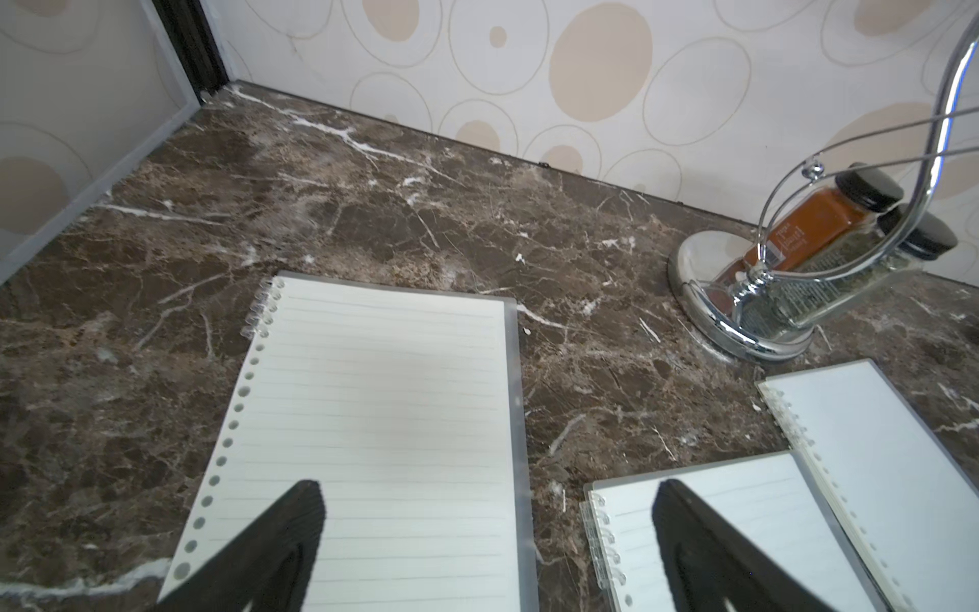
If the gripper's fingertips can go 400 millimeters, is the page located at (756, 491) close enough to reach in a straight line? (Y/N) Y.
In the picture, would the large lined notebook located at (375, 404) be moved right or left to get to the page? right
